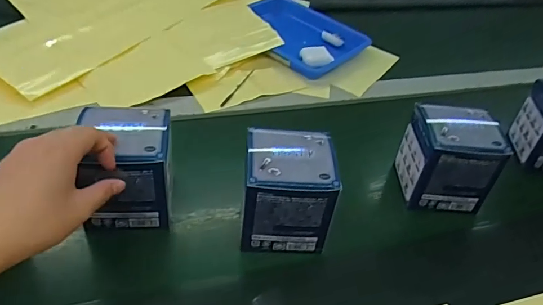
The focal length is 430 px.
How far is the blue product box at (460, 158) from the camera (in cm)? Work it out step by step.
Endpoints: (396, 154), (512, 154)
True span: about 13.1 cm
Span in pixels = 512 - 396 = 116 px
Distance from the camera = focal length * true span / span in pixels = 430 * 13.1 / 116 = 48.6 cm
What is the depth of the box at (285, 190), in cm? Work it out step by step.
Endpoints: (290, 130), (290, 252)
True span: about 11.9 cm
Span in pixels = 252 - 130 = 122 px
Distance from the camera = focal length * true span / span in pixels = 430 * 11.9 / 122 = 41.9 cm
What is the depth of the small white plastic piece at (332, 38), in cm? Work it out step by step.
Endpoints: (321, 33), (343, 44)
True span: about 4.4 cm
Span in pixels = sqrt((343 - 321)^2 + (44 - 33)^2) = 25 px
Distance from the camera = focal length * true span / span in pixels = 430 * 4.4 / 25 = 75.7 cm
